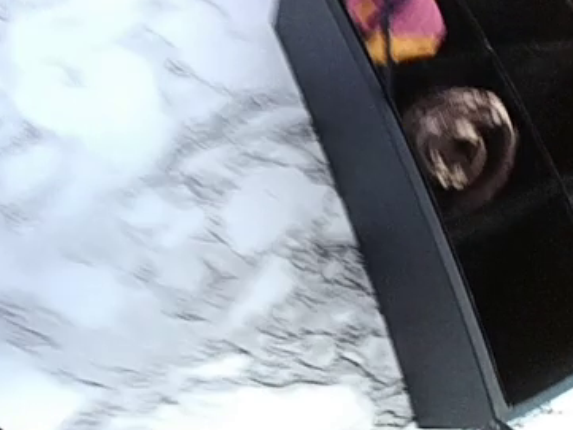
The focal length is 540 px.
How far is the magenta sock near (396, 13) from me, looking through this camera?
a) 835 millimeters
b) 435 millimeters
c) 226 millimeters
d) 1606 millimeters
c
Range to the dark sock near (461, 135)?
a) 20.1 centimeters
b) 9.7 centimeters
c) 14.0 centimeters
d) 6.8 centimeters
a
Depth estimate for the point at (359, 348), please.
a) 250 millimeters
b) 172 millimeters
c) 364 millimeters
a
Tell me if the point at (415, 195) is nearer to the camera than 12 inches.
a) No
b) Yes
b
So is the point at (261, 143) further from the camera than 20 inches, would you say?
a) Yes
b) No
b
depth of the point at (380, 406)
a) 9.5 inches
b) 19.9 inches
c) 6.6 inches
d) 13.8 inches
a
